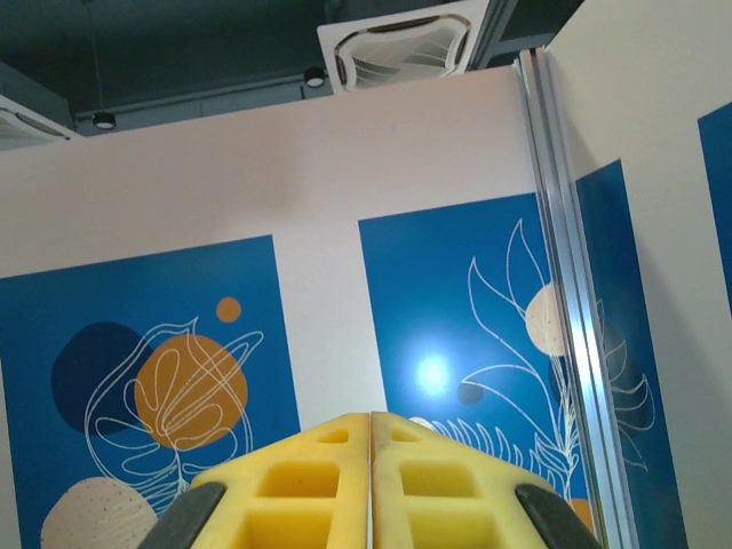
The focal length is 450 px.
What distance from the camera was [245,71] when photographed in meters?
2.977

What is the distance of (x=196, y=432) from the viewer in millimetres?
629

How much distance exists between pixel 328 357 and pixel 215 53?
2.987 meters

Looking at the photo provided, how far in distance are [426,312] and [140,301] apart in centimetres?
40.7

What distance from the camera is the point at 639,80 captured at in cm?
43.9

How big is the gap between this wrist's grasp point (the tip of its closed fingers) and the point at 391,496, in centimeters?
3.2

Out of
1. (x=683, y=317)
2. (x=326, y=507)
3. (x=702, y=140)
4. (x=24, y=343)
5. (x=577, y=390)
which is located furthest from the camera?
(x=24, y=343)

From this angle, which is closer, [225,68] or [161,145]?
[161,145]

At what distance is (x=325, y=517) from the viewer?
5.9 centimetres

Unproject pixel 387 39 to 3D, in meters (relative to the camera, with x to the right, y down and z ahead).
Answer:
(0.135, -1.351, 2.569)

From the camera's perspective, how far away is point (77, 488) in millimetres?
630

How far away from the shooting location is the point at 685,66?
14.97 inches

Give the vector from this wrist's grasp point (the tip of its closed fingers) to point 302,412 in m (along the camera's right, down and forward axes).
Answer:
(-0.087, 0.158, 0.532)

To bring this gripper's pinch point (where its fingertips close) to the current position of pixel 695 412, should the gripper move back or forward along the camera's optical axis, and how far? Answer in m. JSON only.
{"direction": "forward", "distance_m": 0.333}

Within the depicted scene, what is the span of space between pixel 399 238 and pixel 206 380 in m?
0.338

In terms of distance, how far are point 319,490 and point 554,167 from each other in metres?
0.616

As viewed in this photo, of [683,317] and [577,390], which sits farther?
[577,390]

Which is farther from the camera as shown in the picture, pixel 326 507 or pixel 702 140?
pixel 702 140

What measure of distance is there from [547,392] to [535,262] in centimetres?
18.0

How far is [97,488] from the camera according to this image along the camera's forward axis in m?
0.629

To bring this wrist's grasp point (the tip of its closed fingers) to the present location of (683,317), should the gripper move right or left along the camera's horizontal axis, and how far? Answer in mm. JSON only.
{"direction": "right", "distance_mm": 305}

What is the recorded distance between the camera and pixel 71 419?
63.5 centimetres

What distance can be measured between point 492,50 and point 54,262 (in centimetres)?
315.4

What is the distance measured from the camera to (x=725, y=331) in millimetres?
378

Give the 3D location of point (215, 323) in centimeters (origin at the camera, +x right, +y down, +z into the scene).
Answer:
(-21.0, 6.9, 63.5)

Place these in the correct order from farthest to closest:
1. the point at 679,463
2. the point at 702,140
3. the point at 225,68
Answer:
the point at 225,68
the point at 679,463
the point at 702,140

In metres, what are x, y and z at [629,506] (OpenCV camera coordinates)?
(0.340, 0.296, 0.569)
